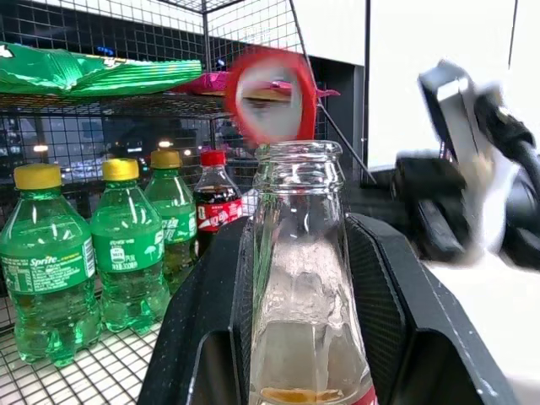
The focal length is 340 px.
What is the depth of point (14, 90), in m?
0.148
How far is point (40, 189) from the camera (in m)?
0.254
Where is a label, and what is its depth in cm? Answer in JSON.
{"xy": [40, 274], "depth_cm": 25.1}
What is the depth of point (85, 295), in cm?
28.3
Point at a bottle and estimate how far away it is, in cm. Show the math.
Location: (126, 223)
Edge pixels: (117, 159), (141, 334)
Size in the image = √((141 − 117)² + (334 − 159)²) = 177 px
Physical size ≈ 16.8 cm
Distance from the camera = focal length × physical size ÷ size in the image = 340 × 16.8 ÷ 177 = 32.3 cm
